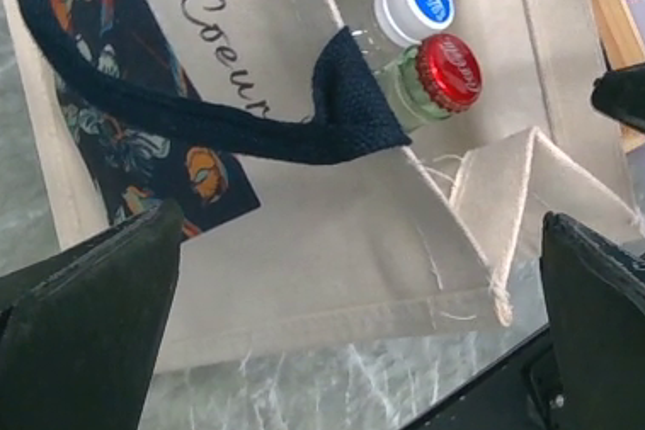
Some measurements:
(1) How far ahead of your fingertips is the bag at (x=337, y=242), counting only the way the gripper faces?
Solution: Around 0.039 m
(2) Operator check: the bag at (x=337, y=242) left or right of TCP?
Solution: Left
